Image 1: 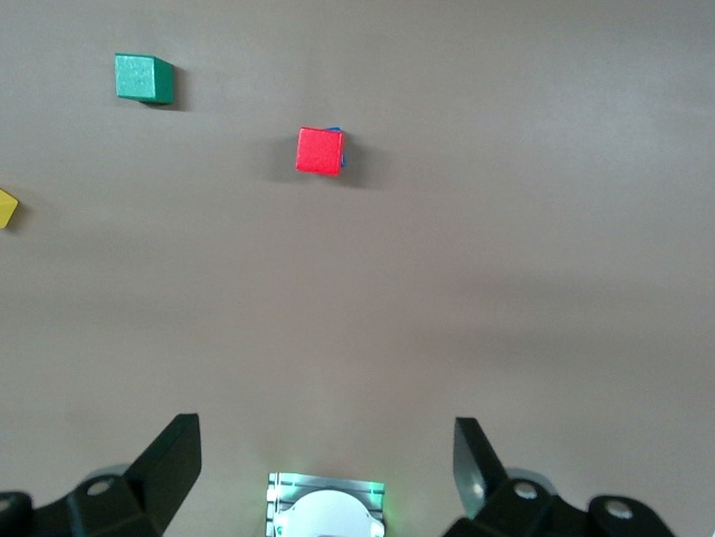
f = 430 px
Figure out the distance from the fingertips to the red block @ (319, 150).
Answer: 386 mm
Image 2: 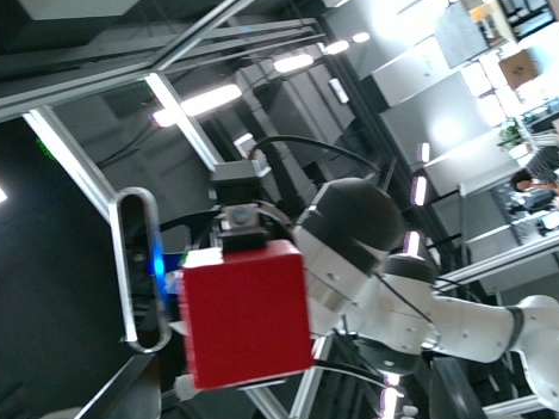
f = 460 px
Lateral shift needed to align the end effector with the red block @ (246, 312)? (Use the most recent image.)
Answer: left 43 mm
